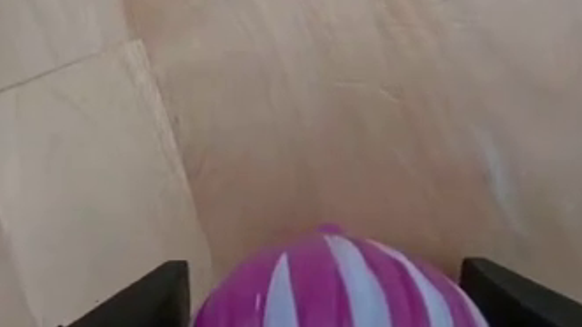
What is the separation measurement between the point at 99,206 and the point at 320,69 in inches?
2.25

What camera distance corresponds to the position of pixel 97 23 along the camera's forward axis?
0.121 meters

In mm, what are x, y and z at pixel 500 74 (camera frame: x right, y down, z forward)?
(39, -16, 108)

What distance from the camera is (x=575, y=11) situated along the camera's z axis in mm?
105

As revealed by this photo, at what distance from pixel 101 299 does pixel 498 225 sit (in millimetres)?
87

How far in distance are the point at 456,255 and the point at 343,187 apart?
2.6 centimetres

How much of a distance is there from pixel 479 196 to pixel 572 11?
0.122 ft

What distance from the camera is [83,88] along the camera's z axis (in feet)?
0.403

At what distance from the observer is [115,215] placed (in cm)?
12.4

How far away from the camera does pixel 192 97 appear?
11.9 centimetres

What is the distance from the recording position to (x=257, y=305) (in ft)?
0.247

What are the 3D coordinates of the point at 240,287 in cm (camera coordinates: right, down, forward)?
(-0.7, 1.7, 7.9)

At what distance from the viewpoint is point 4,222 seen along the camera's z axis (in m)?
0.129

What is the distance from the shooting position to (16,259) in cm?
13.0

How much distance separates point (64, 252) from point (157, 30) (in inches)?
2.14

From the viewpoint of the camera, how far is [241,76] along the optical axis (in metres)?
0.117

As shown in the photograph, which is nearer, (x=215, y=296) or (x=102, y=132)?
(x=215, y=296)

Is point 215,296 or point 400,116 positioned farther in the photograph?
point 400,116

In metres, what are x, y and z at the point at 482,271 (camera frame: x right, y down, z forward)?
(0.033, 0.019, 0.098)

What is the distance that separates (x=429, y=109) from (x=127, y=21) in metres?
0.065
